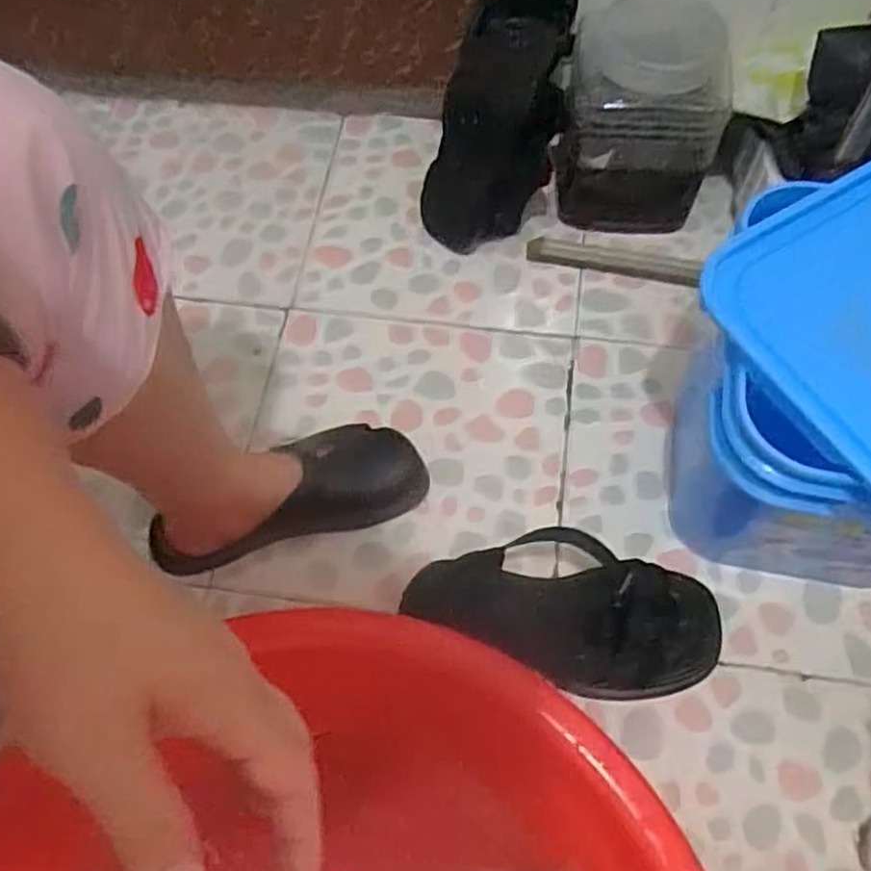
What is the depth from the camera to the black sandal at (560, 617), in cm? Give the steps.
Edge pixels: (428, 564), (705, 679)
True size across the view: about 23.5 cm
Size in pixels = sqrt((705 - 428)^2 + (679 - 564)^2) = 300 px
Focal length: about 740 px
Distance from the camera = focal length * true size / size in pixels = 740 * 23.5 / 300 = 58.0 cm
